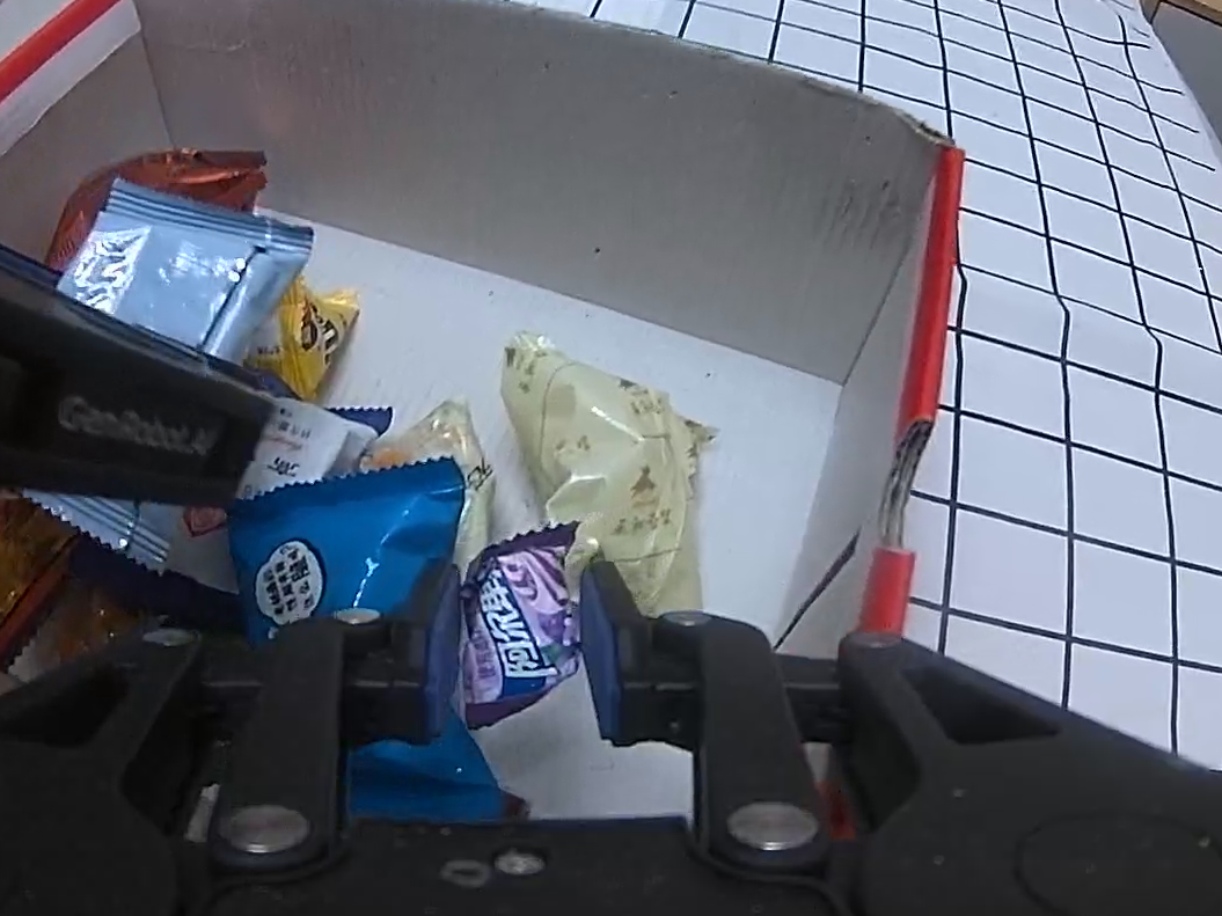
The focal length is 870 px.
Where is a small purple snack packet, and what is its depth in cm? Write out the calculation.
Position in the image: (517, 601)
Opposite edges: (516, 536), (522, 708)
Apparent size = sqrt((522 - 516)**2 + (708 - 536)**2) = 172 px
True size ~ 3.0 cm
Distance = focal length * true size / apparent size = 870 * 3.0 / 172 = 15.2 cm
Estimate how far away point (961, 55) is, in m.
0.413
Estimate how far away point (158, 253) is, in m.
0.193
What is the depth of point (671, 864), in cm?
5.4
